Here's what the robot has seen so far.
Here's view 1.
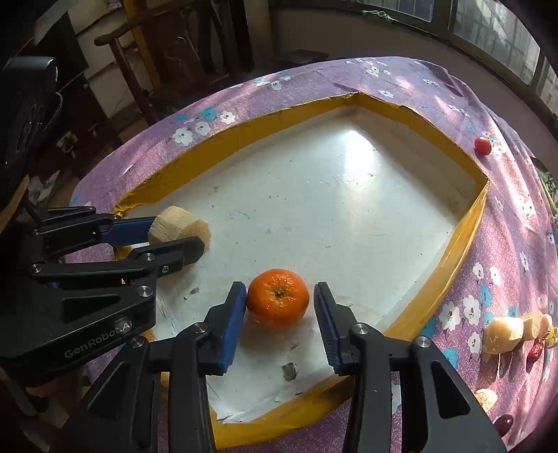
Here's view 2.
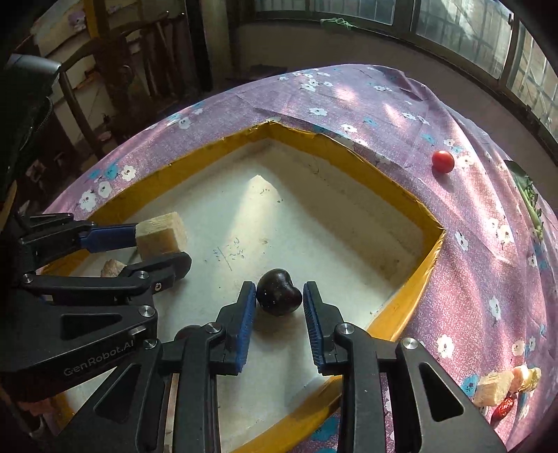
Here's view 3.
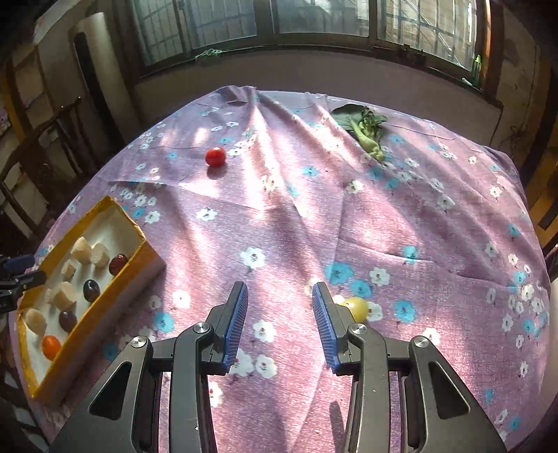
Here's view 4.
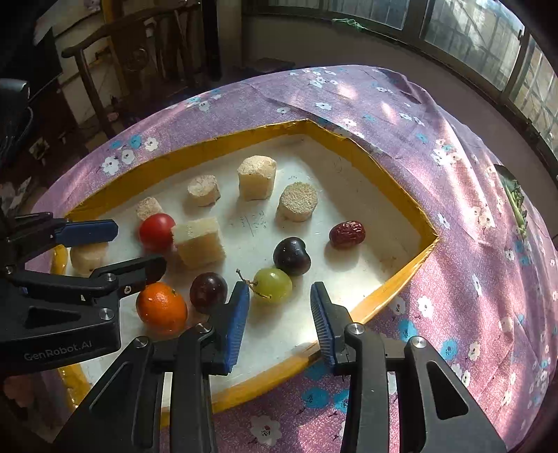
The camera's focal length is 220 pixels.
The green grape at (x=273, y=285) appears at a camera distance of 0.133 m.
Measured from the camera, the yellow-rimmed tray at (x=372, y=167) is 0.169 m away.
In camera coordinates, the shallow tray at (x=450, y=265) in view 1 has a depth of 0.098 m.
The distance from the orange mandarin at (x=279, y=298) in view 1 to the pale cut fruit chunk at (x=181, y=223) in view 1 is 0.079 m.
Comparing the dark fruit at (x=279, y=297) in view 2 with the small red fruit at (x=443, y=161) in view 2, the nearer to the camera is the dark fruit.
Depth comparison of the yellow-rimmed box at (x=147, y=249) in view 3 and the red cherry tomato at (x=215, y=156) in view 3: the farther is the red cherry tomato.
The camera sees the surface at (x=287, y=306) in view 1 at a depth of 0.108 m.
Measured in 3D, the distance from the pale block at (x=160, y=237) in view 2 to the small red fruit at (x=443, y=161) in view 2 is 0.298 m.
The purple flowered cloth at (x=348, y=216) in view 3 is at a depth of 0.226 m.
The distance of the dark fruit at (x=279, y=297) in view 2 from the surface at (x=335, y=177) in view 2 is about 0.109 m.
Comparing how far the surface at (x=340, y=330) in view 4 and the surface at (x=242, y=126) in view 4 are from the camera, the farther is the surface at (x=242, y=126) in view 4.
